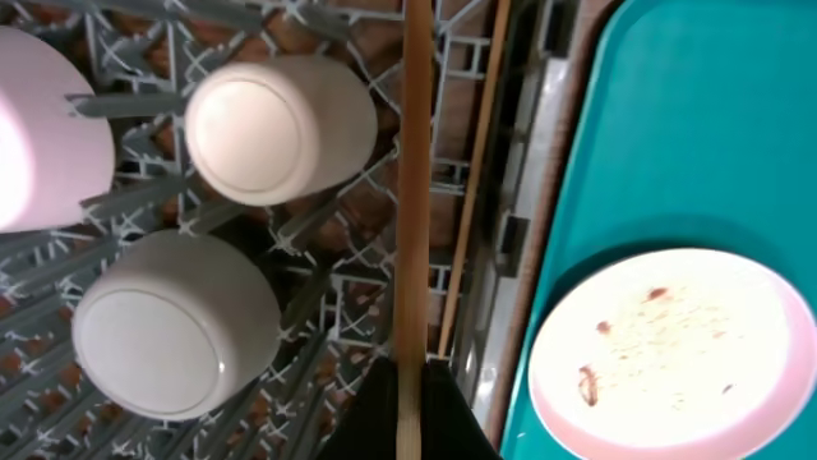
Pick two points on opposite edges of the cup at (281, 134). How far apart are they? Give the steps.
Real span ≈ 5.5 cm
Opposite edges: (271, 61), (291, 198)
Span in the image = √((291 − 271)² + (198 − 61)²) = 138 px
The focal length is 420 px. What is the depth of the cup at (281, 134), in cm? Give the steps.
Depth = focal length × real span ÷ span in the image = 420 × 5.5 ÷ 138 = 16.7 cm
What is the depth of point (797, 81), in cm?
24.2
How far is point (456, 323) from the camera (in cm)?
29.2
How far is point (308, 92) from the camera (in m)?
0.16
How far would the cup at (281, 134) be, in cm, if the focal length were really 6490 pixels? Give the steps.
Depth = focal length × real span ÷ span in the image = 6490 × 5.5 ÷ 138 = 258.7 cm
